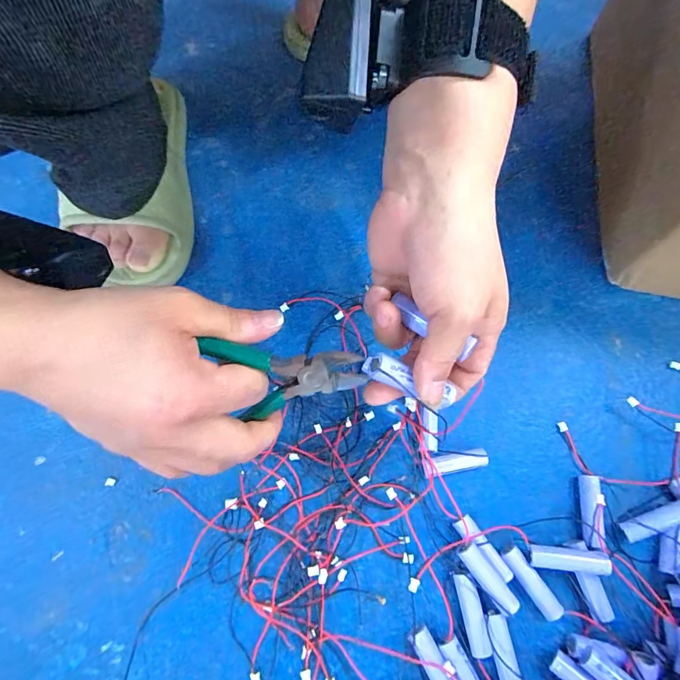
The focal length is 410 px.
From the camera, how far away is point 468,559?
0.28m

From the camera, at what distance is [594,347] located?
36.1 centimetres

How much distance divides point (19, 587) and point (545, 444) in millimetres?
404

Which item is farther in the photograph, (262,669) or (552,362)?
(552,362)

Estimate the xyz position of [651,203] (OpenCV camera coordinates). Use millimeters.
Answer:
(248, -108, 328)

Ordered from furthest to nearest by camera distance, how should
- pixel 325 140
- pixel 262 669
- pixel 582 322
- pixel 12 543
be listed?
pixel 325 140 > pixel 582 322 > pixel 12 543 > pixel 262 669

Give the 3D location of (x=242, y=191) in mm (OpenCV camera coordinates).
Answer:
(-98, -149, 415)

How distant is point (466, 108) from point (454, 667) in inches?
12.75

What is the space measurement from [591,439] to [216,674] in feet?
1.06

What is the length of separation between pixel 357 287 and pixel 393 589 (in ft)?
0.78

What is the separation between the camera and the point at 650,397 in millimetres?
348

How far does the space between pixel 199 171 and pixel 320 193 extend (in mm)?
124

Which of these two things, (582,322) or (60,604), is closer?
(60,604)

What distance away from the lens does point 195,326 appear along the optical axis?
0.19 metres

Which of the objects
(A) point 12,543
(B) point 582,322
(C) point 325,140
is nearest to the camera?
(A) point 12,543

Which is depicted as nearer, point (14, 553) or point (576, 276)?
point (14, 553)

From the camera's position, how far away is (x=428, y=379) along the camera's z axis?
0.20 meters

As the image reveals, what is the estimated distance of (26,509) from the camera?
0.31 metres

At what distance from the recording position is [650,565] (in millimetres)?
303

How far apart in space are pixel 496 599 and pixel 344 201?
1.164 feet

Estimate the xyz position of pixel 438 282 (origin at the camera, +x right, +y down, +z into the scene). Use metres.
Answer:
(0.043, -0.025, 0.182)

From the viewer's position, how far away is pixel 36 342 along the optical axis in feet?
0.53

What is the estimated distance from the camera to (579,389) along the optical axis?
13.59 inches
